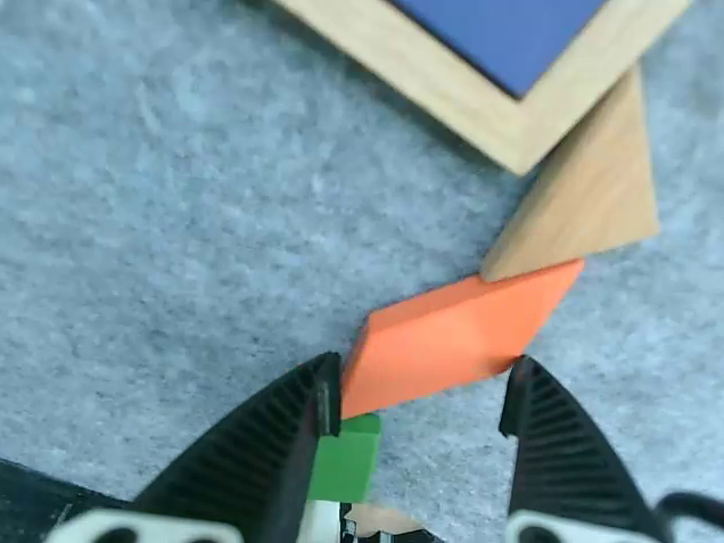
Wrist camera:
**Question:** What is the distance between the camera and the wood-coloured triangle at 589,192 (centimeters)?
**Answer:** 9.6 cm.

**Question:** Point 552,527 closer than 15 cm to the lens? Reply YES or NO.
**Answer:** YES

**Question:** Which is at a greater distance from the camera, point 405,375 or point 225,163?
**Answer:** Point 405,375 lies farther out.

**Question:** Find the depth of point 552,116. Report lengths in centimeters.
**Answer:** 8.9 cm.

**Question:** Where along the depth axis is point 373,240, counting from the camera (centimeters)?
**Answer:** It's roughly 11.3 cm from the lens.

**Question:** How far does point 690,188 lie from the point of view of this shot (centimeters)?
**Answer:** 10.0 cm from the camera.

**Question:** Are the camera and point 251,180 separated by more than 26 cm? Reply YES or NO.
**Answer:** NO

